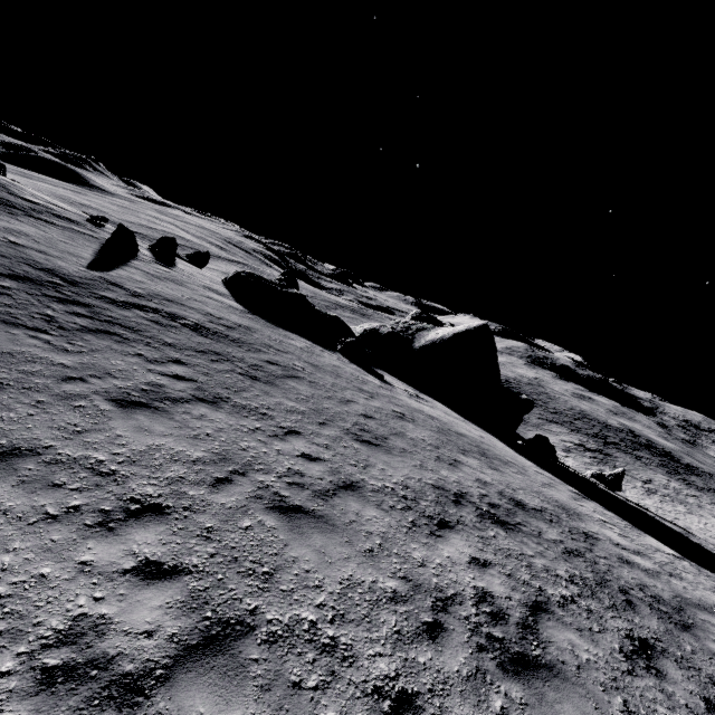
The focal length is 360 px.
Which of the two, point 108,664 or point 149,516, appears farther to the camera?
point 149,516

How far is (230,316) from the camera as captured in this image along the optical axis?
1708 centimetres

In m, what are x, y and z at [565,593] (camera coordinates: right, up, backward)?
(4.27, -4.84, -7.32)

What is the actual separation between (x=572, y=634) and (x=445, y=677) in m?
3.22

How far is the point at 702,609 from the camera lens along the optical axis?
9039 mm

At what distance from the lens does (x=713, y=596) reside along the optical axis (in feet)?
33.6

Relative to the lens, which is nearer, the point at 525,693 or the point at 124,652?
the point at 124,652

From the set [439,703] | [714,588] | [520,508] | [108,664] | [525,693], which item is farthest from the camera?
[714,588]

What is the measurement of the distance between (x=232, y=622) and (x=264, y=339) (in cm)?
1263

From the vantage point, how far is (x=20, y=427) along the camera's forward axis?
5738mm

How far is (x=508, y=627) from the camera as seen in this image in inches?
229

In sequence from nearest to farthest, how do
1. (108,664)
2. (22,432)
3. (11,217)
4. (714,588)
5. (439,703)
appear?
(108,664), (439,703), (22,432), (714,588), (11,217)

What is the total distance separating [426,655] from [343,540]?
2.00m

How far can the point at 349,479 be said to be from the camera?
26.4ft

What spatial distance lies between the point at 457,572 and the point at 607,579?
478cm

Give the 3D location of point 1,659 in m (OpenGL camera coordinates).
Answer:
(-3.15, -2.67, -3.16)

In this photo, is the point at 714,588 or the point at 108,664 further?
the point at 714,588

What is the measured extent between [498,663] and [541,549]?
4312mm

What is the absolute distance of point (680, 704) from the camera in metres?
5.73

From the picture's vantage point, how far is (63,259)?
14.6 meters

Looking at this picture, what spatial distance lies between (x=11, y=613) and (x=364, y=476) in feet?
20.0

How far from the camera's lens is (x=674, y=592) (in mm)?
9297

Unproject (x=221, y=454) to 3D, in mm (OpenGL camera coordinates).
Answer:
(-2696, -1920, -7102)
